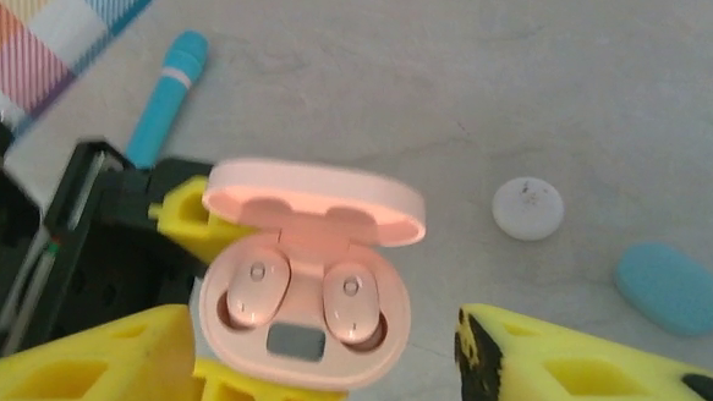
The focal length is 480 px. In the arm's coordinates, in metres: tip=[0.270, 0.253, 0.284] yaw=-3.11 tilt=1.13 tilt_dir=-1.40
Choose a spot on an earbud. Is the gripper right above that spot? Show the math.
Earbud: at (350, 292)
Where the gripper would land: (367, 374)
Gap right in the picture ≈ -0.001 m
Gap up in the picture ≈ 0.018 m
Picture right, in the arm's axes = (cos(yaw), sin(yaw)) = (cos(-3.11), sin(-3.11)) = (-1.000, -0.032)
Picture up, in the arm's axes = (-sin(yaw), cos(yaw)) = (0.032, -1.000)
Move = gap right × picture right + gap up × picture up = -0.001 × (-1.000, -0.032) + 0.018 × (0.032, -1.000) = (0.002, -0.018) m
Goal = tip + move = (0.270, 0.253) + (0.002, -0.018) = (0.272, 0.235) m
Length of the move = √(0.002² + (-0.018)²) = 0.018 m
Lined up (within 0.02 m)? 0.018 < 0.02, so yes
